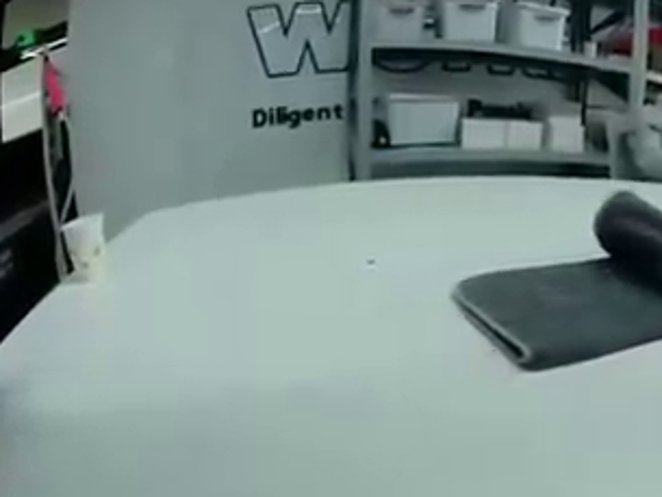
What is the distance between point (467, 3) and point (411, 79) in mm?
748

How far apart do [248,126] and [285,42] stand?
1.753 feet

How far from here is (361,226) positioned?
70.5 cm

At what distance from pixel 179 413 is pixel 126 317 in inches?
8.66

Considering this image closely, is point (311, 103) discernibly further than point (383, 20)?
Yes

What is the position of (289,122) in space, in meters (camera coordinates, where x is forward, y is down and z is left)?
(2.678, -0.745, 0.273)

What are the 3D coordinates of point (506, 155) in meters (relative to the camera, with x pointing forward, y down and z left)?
(2.295, -0.523, -0.895)

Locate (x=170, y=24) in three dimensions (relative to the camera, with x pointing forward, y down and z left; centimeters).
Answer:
(238.0, -132.6, 102.0)

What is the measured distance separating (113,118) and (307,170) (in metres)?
1.255

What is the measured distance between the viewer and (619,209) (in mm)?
435

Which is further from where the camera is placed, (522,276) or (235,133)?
(235,133)

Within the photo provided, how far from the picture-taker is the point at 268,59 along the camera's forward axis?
100.48 inches

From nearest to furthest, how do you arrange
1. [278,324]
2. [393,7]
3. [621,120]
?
1. [278,324]
2. [621,120]
3. [393,7]

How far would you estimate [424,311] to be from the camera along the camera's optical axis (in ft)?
1.321

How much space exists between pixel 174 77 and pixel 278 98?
0.652 metres

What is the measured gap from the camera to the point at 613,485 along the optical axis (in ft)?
0.588

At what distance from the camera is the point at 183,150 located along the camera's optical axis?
2.634m

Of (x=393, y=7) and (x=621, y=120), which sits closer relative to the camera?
(x=621, y=120)

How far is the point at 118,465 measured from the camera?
0.250 meters

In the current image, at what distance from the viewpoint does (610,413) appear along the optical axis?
0.768 feet

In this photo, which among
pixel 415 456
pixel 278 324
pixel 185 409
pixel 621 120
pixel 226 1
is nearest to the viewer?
pixel 415 456

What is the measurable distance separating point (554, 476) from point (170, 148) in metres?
2.748

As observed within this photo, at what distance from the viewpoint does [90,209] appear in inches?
101.46
